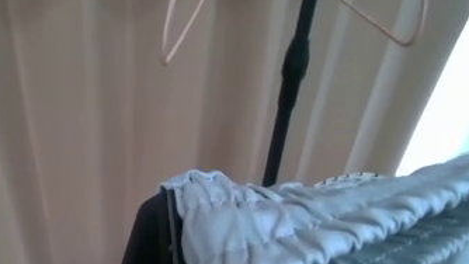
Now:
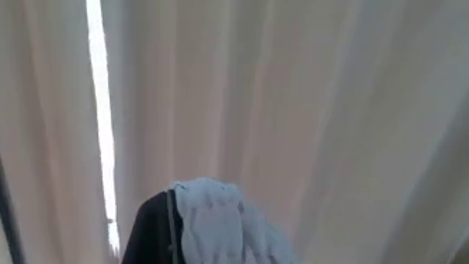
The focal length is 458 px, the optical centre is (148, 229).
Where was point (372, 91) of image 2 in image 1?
[133, 109]
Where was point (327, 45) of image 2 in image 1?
[81, 77]
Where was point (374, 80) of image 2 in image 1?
[131, 100]
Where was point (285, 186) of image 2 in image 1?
[87, 208]
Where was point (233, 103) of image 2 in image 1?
[12, 143]
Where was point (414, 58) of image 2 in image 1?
[157, 76]
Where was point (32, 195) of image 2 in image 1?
out of view
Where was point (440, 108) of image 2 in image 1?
[191, 113]
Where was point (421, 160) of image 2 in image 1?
[192, 159]
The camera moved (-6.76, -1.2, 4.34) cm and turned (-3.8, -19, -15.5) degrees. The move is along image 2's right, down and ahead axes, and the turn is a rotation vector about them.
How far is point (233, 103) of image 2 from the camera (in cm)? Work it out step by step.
In image 1: (12, 143)
Lens distortion: small
With the camera's turn undone = (12, 143) rotated by (3.8, 19, 15.5) degrees = (196, 102)
Disparity in x = 196 − 233 = -37 px
Pixels from centre = 196 − 148 = 48 px
Depth = (focal length × move right − pixels from centre × move ahead) ÷ disparity = (458 × (-6.76) − 48 × 4.34) ÷ (-37) = (-3096.08 − 208.32) ÷ (-37) = -3304.4 ÷ (-37) = 89.3 cm
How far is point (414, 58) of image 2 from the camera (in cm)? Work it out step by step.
In image 1: (157, 76)
Lens distortion: too large to triangulate
Estimated depth ≈ 79.5 cm
